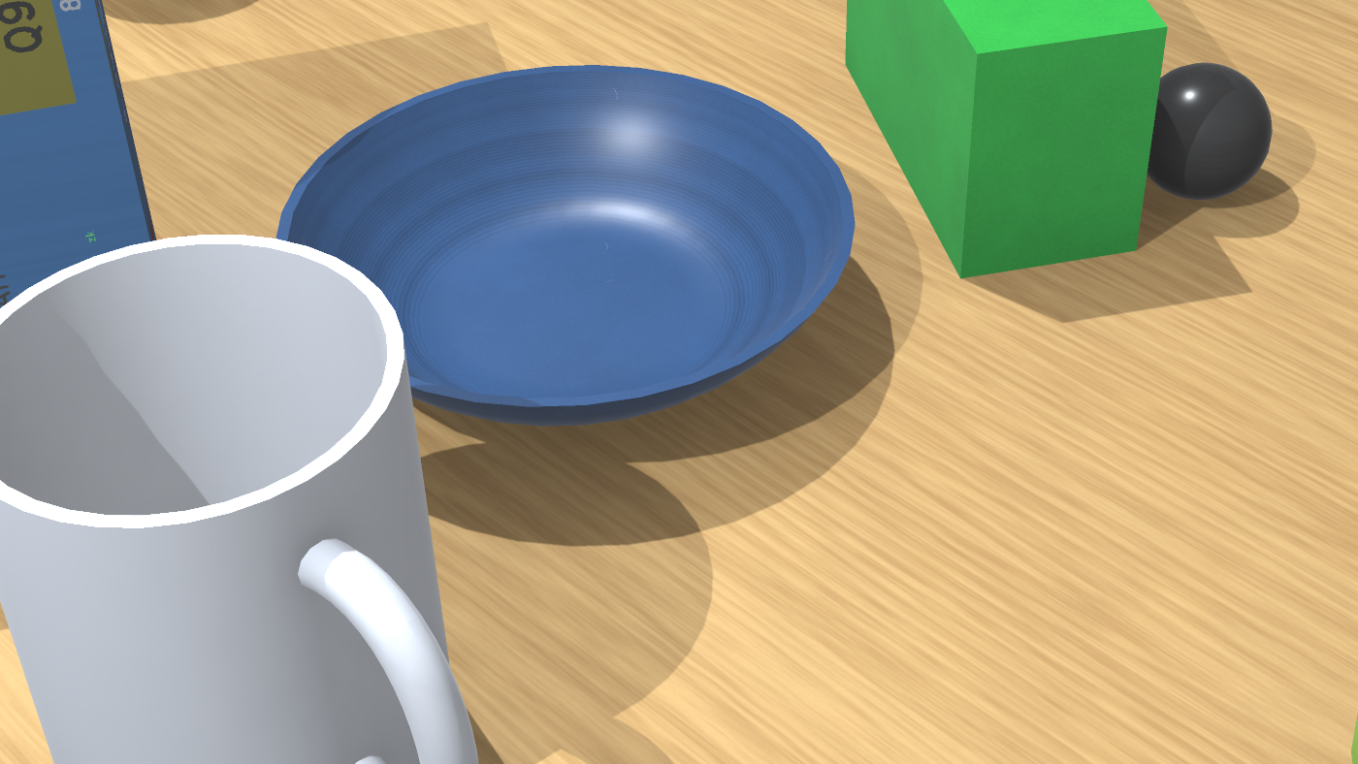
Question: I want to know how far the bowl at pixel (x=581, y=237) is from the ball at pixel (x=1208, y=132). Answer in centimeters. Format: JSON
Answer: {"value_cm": 16.8}

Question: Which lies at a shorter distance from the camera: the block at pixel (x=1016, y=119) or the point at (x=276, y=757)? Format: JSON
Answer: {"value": "point at (x=276, y=757)"}

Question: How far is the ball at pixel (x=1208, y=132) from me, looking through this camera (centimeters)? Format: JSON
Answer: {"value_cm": 55.9}

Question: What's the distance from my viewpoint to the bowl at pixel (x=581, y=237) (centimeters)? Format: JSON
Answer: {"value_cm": 57.3}

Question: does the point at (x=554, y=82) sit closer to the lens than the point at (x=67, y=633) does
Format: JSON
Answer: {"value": false}

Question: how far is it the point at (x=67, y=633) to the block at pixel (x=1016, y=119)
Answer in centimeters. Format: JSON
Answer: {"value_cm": 27.3}

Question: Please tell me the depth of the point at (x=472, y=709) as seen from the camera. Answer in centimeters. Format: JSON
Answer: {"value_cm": 45.1}

